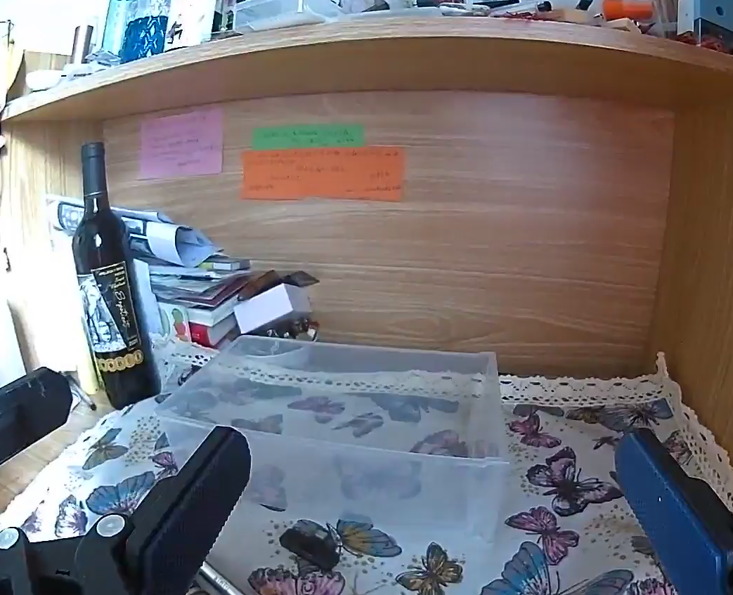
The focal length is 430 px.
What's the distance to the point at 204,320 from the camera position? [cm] 46.9 centimetres
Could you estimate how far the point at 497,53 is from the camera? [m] 0.267 metres
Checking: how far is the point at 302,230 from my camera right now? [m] 0.527 metres
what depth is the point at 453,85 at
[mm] 405 millimetres
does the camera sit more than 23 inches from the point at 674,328 no
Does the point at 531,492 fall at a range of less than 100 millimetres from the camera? no
